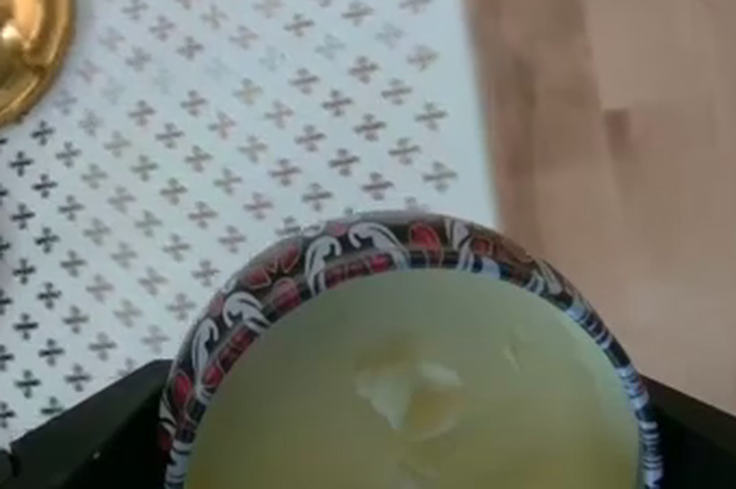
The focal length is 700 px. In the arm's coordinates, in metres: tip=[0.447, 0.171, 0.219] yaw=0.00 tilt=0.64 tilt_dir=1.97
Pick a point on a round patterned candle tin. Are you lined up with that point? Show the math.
Round patterned candle tin: at (410, 442)
Where the gripper would land if lowered straight down: (390, 393)
Gap right in the picture ≈ 0.004 m
Gap up in the picture ≈ -0.008 m
Picture right, in the arm's axes = (cos(yaw), sin(yaw)) = (cos(0.00), sin(0.00)) = (1.000, 0.000)
Picture up, in the arm's axes = (-sin(yaw), cos(yaw)) = (0.000, 1.000)
Move = gap right × picture right + gap up × picture up = 0.004 × (1.000, 0.000) + (-0.008) × (0.000, 1.000) = (0.004, -0.008) m
Target = tip + move = (0.447, 0.171) + (0.004, -0.008) = (0.451, 0.163) m
Distance to move = √(0.004² + (-0.008)²) = 0.009 m
Lined up (within 0.02 m)? 0.009 < 0.02, so yes
